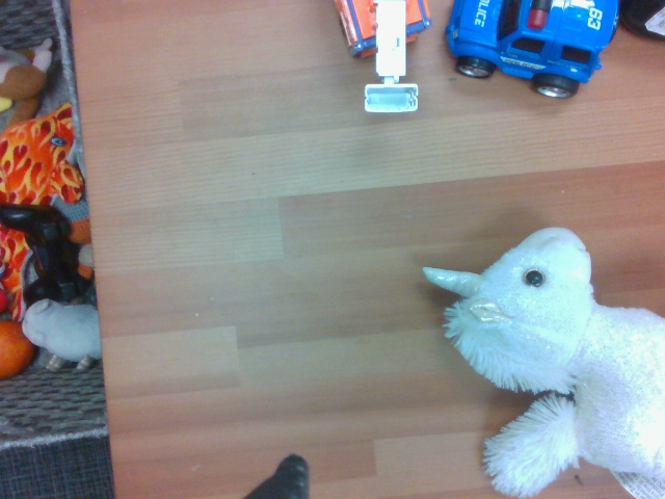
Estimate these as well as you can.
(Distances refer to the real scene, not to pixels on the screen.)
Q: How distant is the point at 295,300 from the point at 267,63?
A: 16.8 cm
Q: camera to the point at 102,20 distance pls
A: 44.6 cm
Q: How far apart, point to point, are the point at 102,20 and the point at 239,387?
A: 27.5 cm
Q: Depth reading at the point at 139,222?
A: 44.6 cm
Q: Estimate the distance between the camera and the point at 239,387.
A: 44.7 cm
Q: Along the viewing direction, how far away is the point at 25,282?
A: 89.9 cm
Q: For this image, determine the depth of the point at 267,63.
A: 44.5 cm
